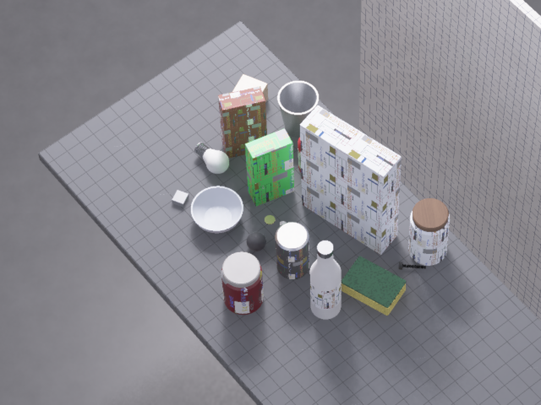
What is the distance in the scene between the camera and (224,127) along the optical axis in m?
4.038

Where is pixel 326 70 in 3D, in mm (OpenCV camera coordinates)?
(151, -355, 5344)

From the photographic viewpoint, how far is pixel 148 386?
486.6 cm

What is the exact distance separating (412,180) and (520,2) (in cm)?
104.0

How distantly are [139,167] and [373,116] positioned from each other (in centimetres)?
100.8

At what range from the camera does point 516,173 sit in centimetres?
448.3

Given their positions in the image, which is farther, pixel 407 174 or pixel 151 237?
pixel 407 174

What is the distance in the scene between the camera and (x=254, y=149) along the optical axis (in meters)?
3.930

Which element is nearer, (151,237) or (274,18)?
(151,237)

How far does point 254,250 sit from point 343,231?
187 millimetres

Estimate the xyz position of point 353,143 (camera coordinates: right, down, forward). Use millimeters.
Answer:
(159, -112, 3795)

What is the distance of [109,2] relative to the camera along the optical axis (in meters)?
5.484

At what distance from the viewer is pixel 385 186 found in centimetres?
379.0

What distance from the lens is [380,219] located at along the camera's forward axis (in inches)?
153.22

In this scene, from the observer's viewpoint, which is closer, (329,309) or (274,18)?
(329,309)

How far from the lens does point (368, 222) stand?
3.936 metres

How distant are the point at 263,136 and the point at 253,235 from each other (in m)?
0.230
